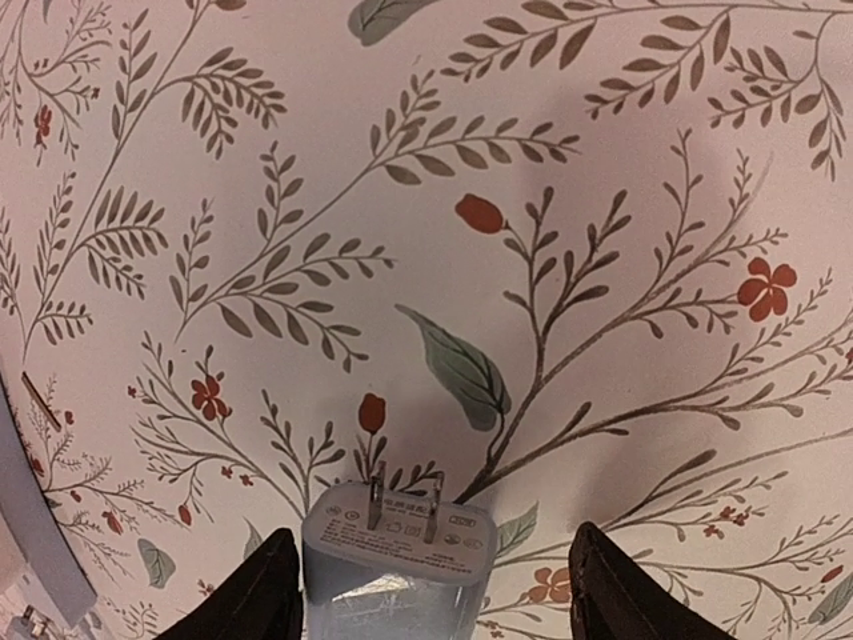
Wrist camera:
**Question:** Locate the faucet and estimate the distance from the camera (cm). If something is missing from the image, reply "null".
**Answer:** null

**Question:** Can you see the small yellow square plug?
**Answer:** no

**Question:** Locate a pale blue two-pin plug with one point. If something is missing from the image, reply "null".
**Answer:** x=393, y=560

